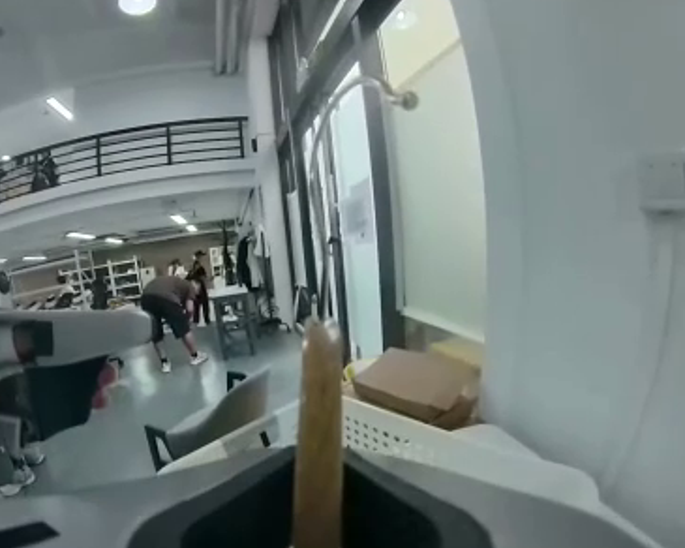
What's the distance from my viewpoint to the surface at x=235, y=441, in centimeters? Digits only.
28.7
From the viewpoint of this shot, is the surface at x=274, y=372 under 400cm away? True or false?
True.
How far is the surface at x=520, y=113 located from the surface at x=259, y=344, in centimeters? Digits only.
355.1
